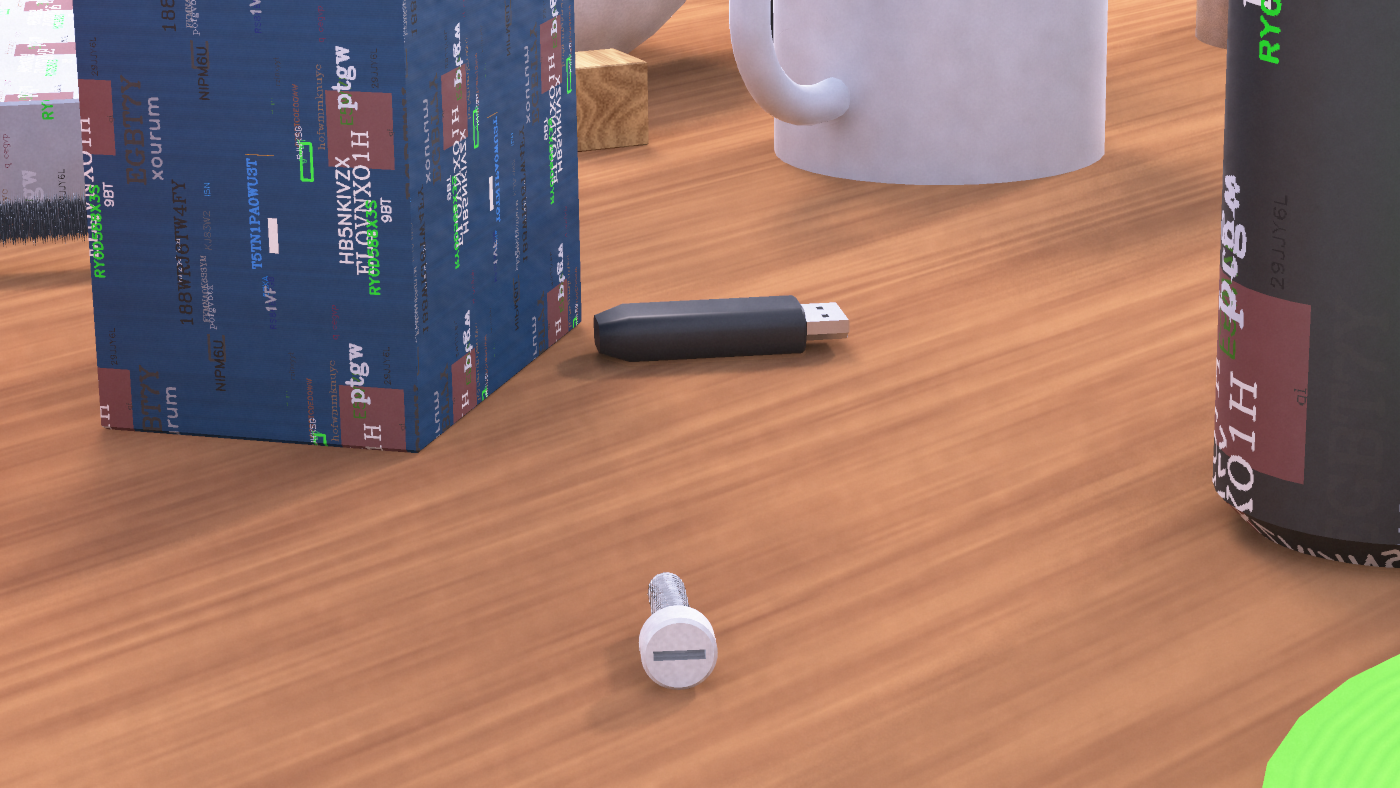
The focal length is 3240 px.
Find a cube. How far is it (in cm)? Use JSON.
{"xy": [611, 100], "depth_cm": 84.6}
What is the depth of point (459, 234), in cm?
60.6
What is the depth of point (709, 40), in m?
1.002
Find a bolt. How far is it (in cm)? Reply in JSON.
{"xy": [675, 637], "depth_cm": 47.7}
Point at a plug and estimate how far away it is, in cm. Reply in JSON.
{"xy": [715, 328], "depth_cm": 65.0}
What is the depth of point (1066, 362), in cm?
64.8
